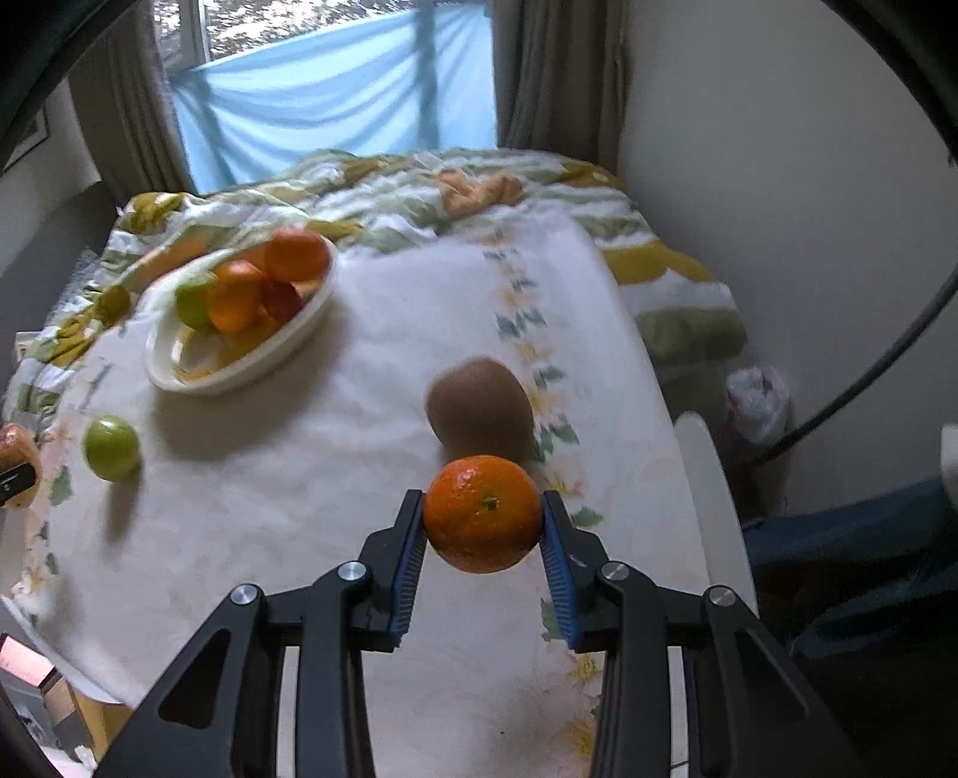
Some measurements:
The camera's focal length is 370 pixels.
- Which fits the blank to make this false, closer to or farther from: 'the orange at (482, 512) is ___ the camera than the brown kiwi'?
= farther from
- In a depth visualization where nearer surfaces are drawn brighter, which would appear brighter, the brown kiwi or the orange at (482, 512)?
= the orange
